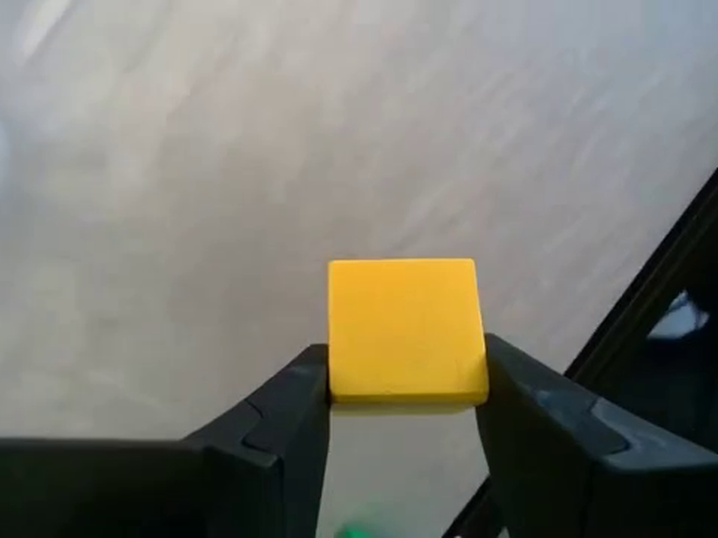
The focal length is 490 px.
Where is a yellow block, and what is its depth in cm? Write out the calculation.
Position in the image: (409, 350)
Edges: (329, 336), (481, 333)
Apparent size = √((481 - 329)² + (336 - 333)²) = 152 px
Physical size ≈ 3.0 cm
Depth = focal length × physical size / apparent size = 490 × 3.0 / 152 = 9.7 cm
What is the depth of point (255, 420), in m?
0.065
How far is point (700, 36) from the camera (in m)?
0.187
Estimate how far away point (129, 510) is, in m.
0.036
